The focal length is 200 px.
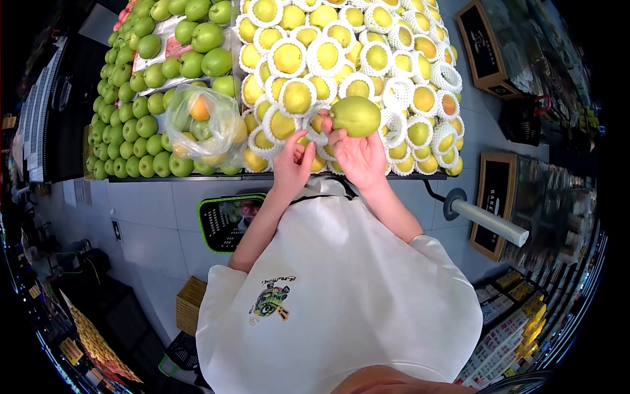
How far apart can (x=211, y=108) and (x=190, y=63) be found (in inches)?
5.91

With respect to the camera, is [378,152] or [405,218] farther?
[405,218]

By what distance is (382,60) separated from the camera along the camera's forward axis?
37.6 centimetres

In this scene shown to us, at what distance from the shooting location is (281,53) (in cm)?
36.6

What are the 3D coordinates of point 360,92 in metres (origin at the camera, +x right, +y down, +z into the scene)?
(0.122, -0.203, 0.399)

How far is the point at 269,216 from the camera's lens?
42.7cm

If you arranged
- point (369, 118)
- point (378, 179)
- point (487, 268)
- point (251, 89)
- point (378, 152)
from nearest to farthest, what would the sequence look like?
1. point (369, 118)
2. point (378, 152)
3. point (378, 179)
4. point (251, 89)
5. point (487, 268)

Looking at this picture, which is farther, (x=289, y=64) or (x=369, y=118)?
(x=289, y=64)

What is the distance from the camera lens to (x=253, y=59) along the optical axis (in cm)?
41.9

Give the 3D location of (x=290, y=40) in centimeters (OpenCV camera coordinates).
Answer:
(-3.1, -31.6, 35.8)

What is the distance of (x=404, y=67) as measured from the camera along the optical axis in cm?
38.5

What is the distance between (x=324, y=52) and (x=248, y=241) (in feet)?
1.471

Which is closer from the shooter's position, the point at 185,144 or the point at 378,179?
the point at 378,179

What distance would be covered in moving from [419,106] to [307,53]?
11.97 inches

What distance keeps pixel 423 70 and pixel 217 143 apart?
0.545 meters

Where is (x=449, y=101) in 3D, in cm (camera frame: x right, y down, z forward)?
(39.6, -23.0, 41.1)

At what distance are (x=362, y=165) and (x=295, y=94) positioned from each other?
0.638 feet

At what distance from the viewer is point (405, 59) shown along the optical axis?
1.245ft

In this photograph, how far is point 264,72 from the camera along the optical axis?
42.8 centimetres

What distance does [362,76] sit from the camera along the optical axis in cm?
38.9

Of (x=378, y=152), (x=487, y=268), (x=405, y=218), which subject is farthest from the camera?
(x=487, y=268)

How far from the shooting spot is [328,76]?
398 millimetres

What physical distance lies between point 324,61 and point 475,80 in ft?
6.122
